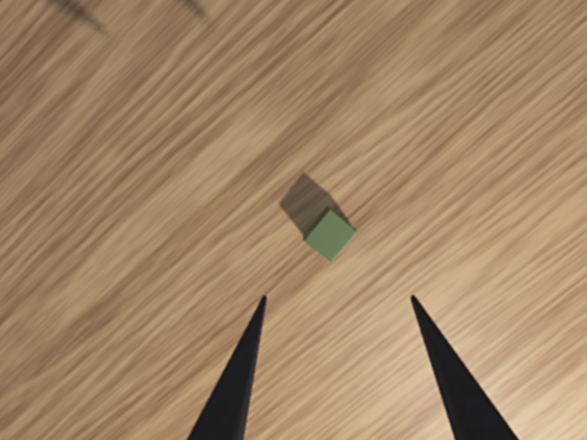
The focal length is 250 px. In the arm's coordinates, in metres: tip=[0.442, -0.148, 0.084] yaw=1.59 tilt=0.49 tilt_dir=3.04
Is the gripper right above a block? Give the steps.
Block: at (328, 234)
Going straight down, the gripper lands at: (323, 248)
Error right in the picture ≈ 0.005 m
Error up in the picture ≈ 0.012 m
Picture right, in the arm's axes = (cos(yaw), sin(yaw)) = (cos(1.59), sin(1.59)) = (-0.019, 1.000)
Picture up, in the arm's axes = (-sin(yaw), cos(yaw)) = (-1.000, -0.019)
Move = error right × picture right + error up × picture up = 0.005 × (-0.019, 1.000) + 0.012 × (-1.000, -0.019) = (-0.012, 0.005) m
New position = tip + move = (0.442, -0.148) + (-0.012, 0.005) = (0.430, -0.143) m
Distance to move = √((-0.012)² + 0.005²) = 0.013 m
Lined up (within 0.02 m)? 0.013 < 0.02, so yes
